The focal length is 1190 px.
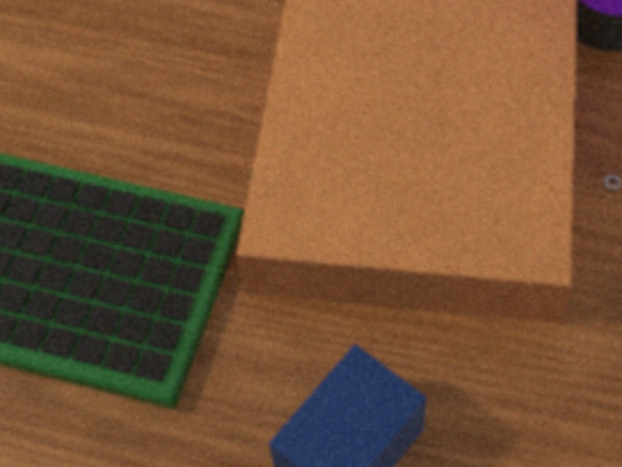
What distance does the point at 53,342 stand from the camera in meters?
0.699

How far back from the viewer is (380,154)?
0.709 m

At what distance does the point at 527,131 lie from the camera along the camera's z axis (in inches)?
28.00

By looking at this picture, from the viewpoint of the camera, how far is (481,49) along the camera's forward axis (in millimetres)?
743

